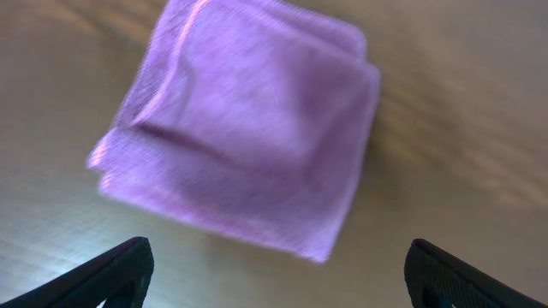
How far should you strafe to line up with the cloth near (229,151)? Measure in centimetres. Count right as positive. -2.8
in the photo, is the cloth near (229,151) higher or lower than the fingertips higher
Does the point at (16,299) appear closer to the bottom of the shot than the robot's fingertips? yes
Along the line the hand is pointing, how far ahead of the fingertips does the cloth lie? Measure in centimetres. 8.5
